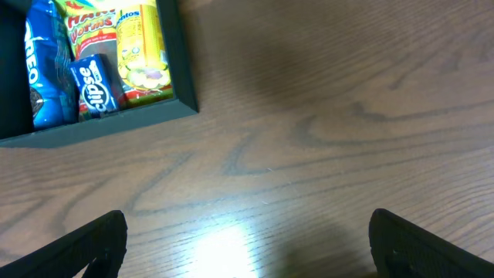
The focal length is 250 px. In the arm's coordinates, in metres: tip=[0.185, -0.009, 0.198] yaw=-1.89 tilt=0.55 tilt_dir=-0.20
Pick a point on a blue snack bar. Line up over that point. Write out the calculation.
Blue snack bar: at (54, 104)
Spot straight below the gripper: (257, 186)
Error right in the picture ~ -0.237 m
Error up in the picture ~ 0.093 m
Picture right, in the arm's axes = (cos(yaw), sin(yaw)) = (cos(-1.89), sin(-1.89)) = (-0.314, -0.949)
Picture up, in the arm's axes = (-sin(yaw), cos(yaw)) = (0.949, -0.314)
Move = error right * picture right + error up * picture up = -0.237 * (-0.314, -0.949) + 0.093 * (0.949, -0.314) = (0.163, 0.196) m
Goal = tip + move = (0.185, -0.009) + (0.163, 0.196) = (0.348, 0.187) m
Length of the move = sqrt(0.163**2 + 0.196**2) = 0.255 m
Lined up to begin with (within 0.02 m)? 0.255 >= 0.02, so no
